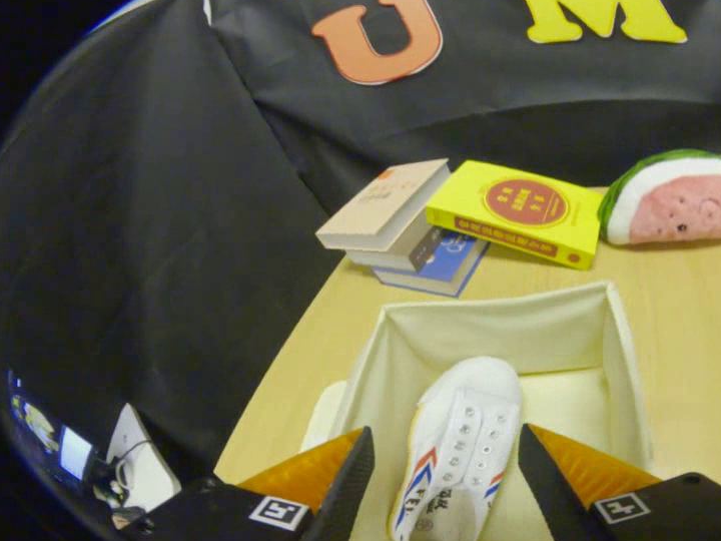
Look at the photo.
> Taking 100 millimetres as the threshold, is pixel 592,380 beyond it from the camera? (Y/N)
Y
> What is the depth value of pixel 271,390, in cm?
49.1 centimetres
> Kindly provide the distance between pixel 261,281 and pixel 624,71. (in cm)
109.0 centimetres
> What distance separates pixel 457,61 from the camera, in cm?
55.6 centimetres
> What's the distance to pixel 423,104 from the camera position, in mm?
673 millimetres
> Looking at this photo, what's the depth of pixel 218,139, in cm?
78.0 centimetres
